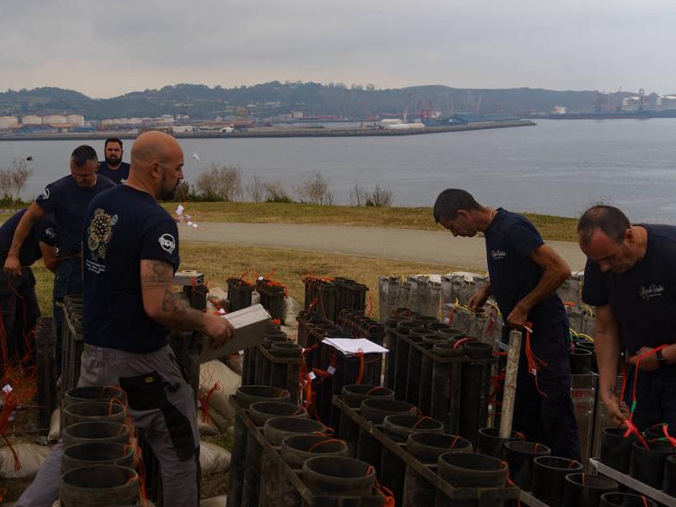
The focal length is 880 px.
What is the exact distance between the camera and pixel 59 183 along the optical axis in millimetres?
7889

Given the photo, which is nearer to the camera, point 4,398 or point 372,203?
point 4,398

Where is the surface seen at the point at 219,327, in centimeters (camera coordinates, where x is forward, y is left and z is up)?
(453, 61, -38)

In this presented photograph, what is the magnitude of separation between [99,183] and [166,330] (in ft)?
12.2

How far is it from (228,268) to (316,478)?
480 inches

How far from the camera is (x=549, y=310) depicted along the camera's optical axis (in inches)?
233

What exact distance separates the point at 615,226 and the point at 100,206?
2.82m

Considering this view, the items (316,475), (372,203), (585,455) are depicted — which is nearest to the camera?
(316,475)

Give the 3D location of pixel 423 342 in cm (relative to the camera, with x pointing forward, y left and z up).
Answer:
(616, -59, -62)

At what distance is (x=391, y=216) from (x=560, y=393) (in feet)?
62.9

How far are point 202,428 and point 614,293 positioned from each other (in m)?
3.33

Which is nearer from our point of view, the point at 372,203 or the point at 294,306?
the point at 294,306

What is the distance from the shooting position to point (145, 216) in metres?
4.33

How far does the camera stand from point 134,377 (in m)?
4.51

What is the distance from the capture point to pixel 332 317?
1012 cm

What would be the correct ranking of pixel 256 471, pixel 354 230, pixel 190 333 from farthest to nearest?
pixel 354 230
pixel 190 333
pixel 256 471

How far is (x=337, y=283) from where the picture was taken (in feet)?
33.6

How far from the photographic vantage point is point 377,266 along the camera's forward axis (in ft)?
51.9

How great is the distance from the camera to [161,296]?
14.0ft

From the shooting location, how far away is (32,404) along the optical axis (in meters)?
7.54

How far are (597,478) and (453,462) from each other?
72 centimetres

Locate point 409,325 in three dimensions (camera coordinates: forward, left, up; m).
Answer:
(6.93, -0.55, -0.57)

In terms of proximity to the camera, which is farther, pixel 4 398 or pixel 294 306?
pixel 294 306
